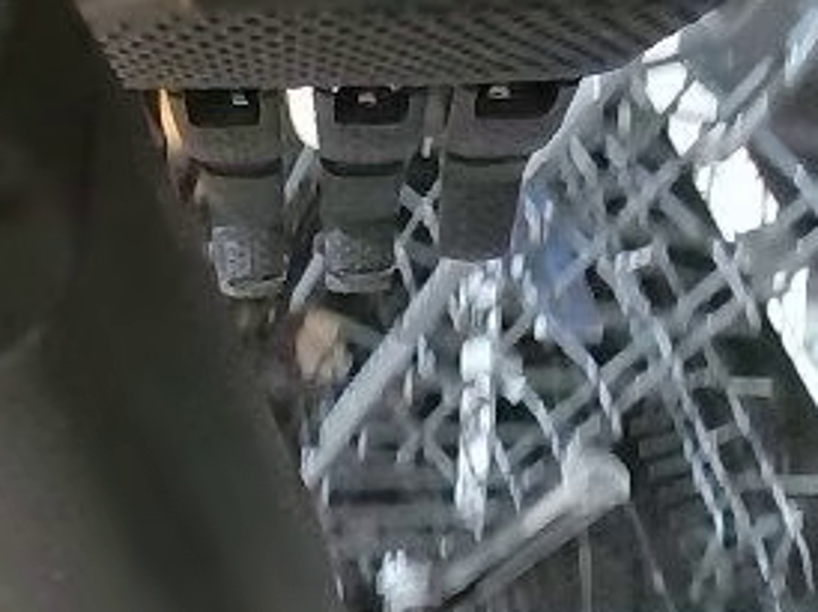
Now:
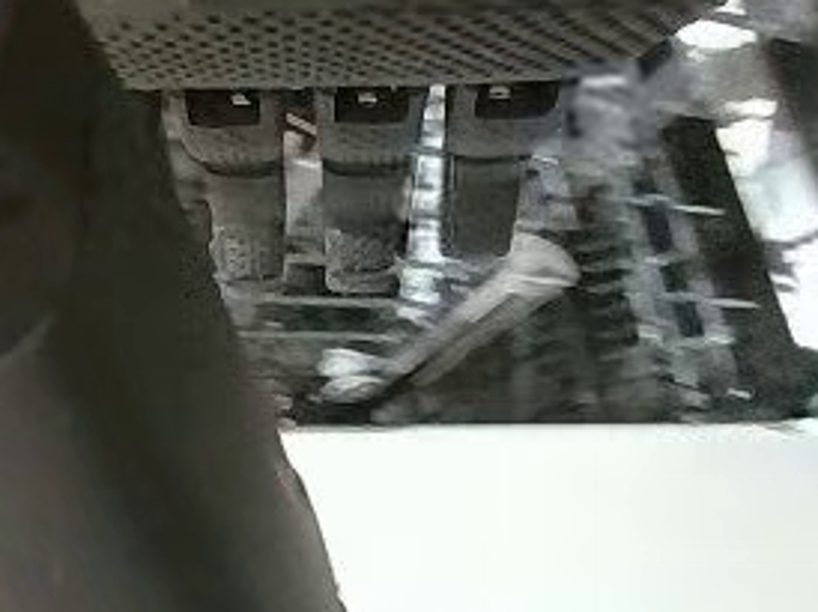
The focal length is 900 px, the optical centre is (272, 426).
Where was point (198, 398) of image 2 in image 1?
on the gripper
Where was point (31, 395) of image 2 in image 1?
on the gripper
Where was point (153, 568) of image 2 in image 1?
on the gripper
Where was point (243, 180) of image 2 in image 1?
on the gripper
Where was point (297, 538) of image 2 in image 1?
on the gripper
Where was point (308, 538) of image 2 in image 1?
on the gripper
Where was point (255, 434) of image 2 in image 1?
on the gripper
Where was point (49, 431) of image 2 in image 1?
on the gripper
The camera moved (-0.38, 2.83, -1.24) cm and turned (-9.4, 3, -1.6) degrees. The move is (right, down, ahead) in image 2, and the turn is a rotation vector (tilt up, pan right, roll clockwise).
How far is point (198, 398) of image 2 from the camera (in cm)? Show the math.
Match in image 1: it moves with the camera, so can't triangulate
Estimated depth ≈ 6.2 cm
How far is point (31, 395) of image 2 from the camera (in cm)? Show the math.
Match in image 1: it moves with the camera, so can't triangulate
Estimated depth ≈ 5.3 cm
